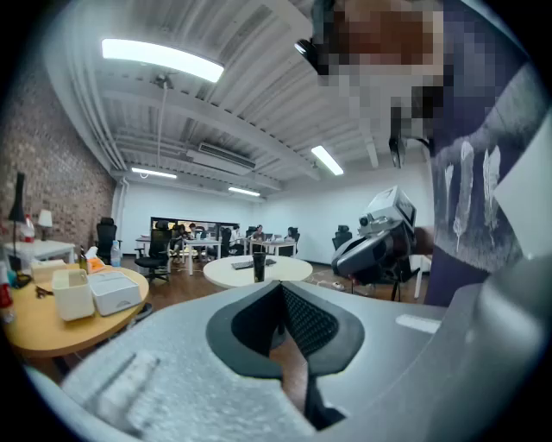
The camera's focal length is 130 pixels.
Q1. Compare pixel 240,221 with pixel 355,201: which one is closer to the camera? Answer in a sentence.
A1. Pixel 355,201 is closer to the camera.

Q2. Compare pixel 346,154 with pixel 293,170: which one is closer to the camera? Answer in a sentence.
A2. Pixel 346,154 is closer to the camera.

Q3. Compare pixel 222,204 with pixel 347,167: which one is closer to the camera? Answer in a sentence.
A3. Pixel 347,167 is closer to the camera.

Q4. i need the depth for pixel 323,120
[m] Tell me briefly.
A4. Roughly 1.96 m.

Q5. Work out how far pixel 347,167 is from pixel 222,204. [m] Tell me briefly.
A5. About 4.23 m apart.

